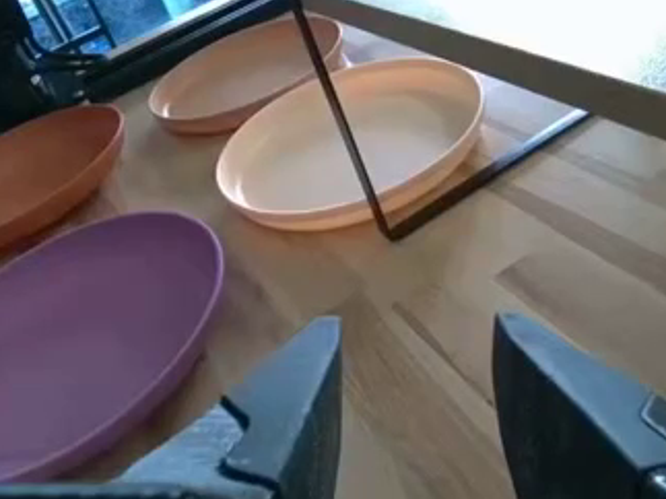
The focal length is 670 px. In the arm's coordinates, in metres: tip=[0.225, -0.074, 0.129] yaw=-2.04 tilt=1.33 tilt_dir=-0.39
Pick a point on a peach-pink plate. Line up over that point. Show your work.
Peach-pink plate: pixel (413, 100)
Where the gripper would land: below the image
Gap right in the image ≈ -0.009 m
Gap up in the image ≈ 0.388 m
Image right, in the arm's axes = (cos(yaw), sin(yaw)) = (cos(-2.04), sin(-2.04)) = (-0.452, -0.892)
Image up, in the arm's axes = (-sin(yaw), cos(yaw)) = (0.892, -0.452)
Move = gap right × image right + gap up × image up = -0.009 × (-0.452, -0.892) + 0.388 × (0.892, -0.452) = (0.350, -0.167) m
Target = tip + move = (0.225, -0.074) + (0.350, -0.167) = (0.575, -0.241) m
Length of the move = √(0.350² + (-0.167)²) = 0.388 m
Lined up already (within 0.02 m)? 0.388 ≥ 0.02, so no
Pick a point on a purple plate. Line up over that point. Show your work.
Purple plate: pixel (60, 351)
Where the gripper would land: below the image
Gap right in the image ≈ -0.233 m
Gap up in the image ≈ 0.194 m
Image right, in the arm's axes = (cos(yaw), sin(yaw)) = (cos(-2.04), sin(-2.04)) = (-0.452, -0.892)
Image up, in the arm's axes = (-sin(yaw), cos(yaw)) = (0.892, -0.452)
Move = gap right × image right + gap up × image up = -0.233 × (-0.452, -0.892) + 0.194 × (0.892, -0.452) = (0.278, 0.120) m
Target = tip + move = (0.225, -0.074) + (0.278, 0.120) = (0.503, 0.046) m
Length of the move = √(0.278² + 0.120²) = 0.303 m
Lined up already (within 0.02 m)? 0.303 ≥ 0.02, so no
